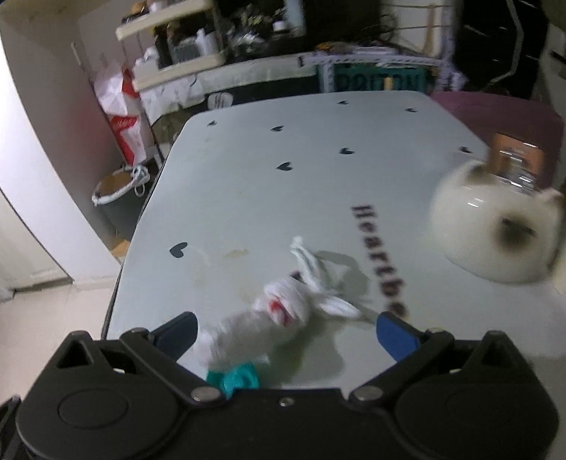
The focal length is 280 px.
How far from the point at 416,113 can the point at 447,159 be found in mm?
214

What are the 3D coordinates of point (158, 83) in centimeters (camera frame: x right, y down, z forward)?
(-40.8, -48.3, 75.3)

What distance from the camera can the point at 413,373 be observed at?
0.197 ft

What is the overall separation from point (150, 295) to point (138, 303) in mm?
19

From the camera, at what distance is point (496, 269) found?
0.24 metres

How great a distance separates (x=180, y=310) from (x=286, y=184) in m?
0.24

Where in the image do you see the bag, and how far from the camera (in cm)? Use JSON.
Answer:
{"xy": [279, 311], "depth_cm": 24.1}

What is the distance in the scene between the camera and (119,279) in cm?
34.1

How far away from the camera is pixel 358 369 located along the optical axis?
0.23 meters

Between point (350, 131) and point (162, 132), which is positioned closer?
point (350, 131)

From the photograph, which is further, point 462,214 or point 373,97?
point 373,97

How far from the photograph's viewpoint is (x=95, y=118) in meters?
1.03

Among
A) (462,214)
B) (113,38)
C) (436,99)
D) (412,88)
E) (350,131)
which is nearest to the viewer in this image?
(462,214)

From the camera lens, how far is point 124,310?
30.3cm

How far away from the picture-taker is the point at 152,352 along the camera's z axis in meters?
0.07

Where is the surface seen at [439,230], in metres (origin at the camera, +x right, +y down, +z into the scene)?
(0.186, -0.002, 0.296)

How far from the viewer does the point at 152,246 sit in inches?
14.84

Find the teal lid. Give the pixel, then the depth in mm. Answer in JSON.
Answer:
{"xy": [235, 380], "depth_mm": 230}

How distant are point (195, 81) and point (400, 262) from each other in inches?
31.92

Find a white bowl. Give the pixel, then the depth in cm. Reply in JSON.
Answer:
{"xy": [496, 225], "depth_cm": 22.3}
